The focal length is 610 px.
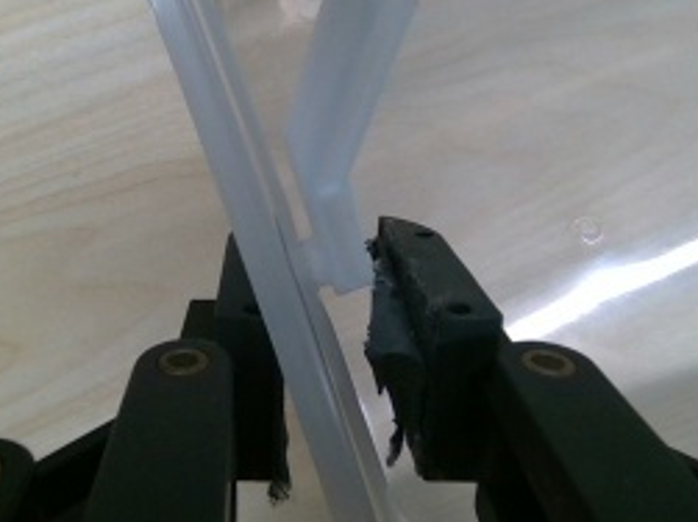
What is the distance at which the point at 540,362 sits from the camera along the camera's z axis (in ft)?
0.261

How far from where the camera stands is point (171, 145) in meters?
0.155

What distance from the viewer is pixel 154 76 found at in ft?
0.506

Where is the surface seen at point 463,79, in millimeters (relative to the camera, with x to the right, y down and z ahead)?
(30, -48, 162)

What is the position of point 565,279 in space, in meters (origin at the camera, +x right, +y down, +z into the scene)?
(0.056, 0.005, 0.166)

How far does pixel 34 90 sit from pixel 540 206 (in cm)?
13.8

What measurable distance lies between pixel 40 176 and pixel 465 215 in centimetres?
11.3

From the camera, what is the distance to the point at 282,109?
157 mm

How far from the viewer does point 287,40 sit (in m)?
0.156

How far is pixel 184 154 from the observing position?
0.156 metres

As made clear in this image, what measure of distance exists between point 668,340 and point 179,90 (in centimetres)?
14.5

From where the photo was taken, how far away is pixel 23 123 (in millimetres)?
151

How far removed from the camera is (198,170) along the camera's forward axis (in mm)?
156

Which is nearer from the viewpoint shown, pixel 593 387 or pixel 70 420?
pixel 593 387

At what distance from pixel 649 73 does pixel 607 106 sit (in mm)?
14

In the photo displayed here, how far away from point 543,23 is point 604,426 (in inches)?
5.08

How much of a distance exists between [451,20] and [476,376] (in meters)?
0.114

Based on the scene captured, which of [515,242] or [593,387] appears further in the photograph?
[515,242]

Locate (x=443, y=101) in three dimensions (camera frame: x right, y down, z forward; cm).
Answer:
(2.5, -4.2, 16.2)

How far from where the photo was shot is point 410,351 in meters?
0.084

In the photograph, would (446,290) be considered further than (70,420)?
No
